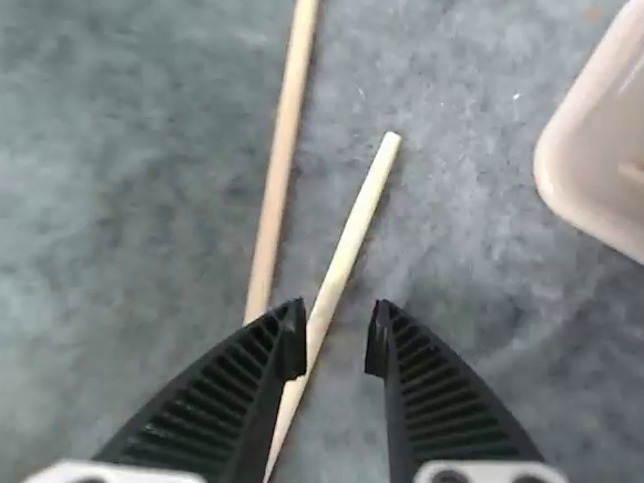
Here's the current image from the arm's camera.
Quick one: depth of the point at column 223, row 72? Answer in centimeters. Roughly is fine.
The distance from the camera to the point at column 223, row 72 is 17 centimetres.

Do you think the point at column 593, row 403 or the point at column 12, row 184 is closer to the camera?
Of the point at column 12, row 184 and the point at column 593, row 403, the one nearer the lens is the point at column 593, row 403.

Work out how far the point at column 254, row 43 is from the camera's viewpoint. Answer in centimeters. Roughly is fine.
From where the picture was taken, the point at column 254, row 43 is about 17 centimetres away.

Estimate how far the point at column 590, row 51 lies from the point at column 593, row 403 in the physical scene. Answer in centimeters. Roughly is fine.
Measured in 3D, the distance from the point at column 593, row 403 to the point at column 590, row 51 is 10 centimetres.

For this image, determine the depth of the point at column 520, row 411. Answer in centimeters. Roughly is fine.
Along the camera's viewing axis, the point at column 520, row 411 is 14 centimetres out.

